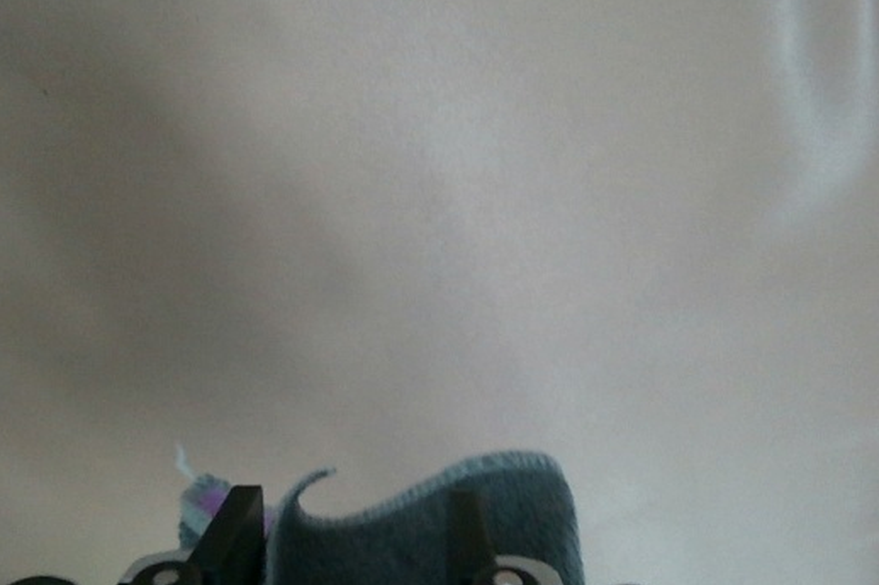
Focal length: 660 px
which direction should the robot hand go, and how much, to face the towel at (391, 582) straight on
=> Right 0.4 in, then down 0.1 in.
